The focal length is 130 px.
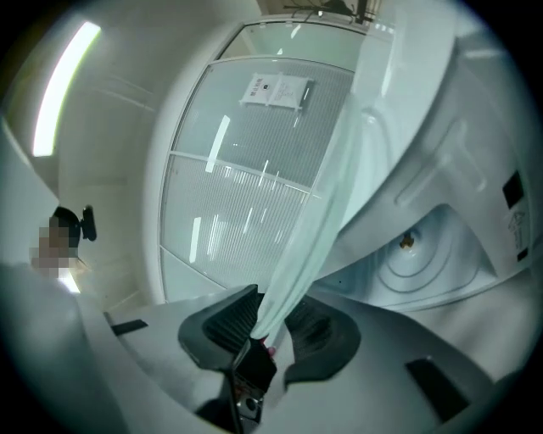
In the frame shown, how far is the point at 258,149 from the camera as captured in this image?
812 mm

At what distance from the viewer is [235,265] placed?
1028mm

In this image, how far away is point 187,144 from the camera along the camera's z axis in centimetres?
93.8

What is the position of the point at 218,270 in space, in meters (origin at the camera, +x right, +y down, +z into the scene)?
(-0.487, 0.438, 1.089)

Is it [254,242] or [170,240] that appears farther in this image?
[170,240]

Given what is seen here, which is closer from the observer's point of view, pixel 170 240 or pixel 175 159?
pixel 175 159

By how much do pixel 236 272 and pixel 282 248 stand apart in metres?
0.469

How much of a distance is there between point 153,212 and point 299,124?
1.716 metres

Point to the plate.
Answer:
[317,211]

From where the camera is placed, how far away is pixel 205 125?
866mm

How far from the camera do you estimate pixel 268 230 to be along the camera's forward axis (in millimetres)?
898

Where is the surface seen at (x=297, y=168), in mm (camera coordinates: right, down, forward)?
(165, -352, 778)

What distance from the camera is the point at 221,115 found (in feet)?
2.691

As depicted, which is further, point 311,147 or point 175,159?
point 175,159

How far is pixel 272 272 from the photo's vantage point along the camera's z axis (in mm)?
954

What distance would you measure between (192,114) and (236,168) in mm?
792

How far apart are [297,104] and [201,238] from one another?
4.264 feet

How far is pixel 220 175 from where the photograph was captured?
0.911 m
